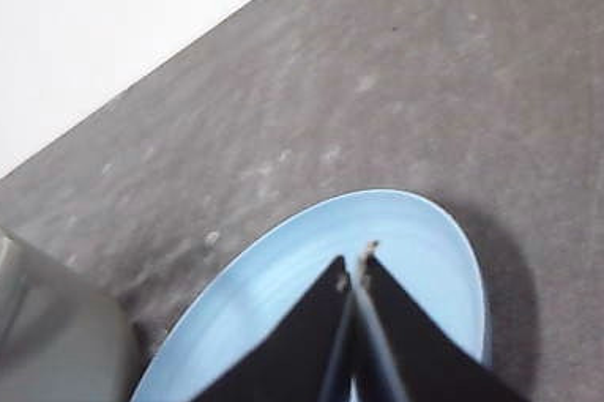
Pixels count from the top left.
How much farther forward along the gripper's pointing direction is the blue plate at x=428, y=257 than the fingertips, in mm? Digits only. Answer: 154
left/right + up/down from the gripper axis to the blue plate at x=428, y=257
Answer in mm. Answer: right by 32, then down by 89
